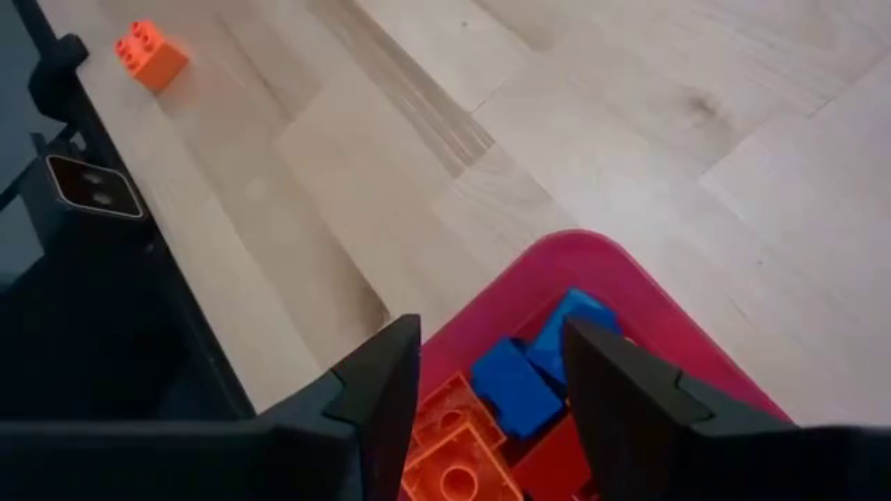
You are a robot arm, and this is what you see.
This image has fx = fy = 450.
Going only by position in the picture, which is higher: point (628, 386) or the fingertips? The fingertips
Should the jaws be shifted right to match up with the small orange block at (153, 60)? No
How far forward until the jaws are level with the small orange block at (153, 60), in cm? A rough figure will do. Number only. 22
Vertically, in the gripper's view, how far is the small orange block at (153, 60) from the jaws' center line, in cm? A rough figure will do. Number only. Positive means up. +7
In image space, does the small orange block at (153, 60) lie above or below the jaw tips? Above
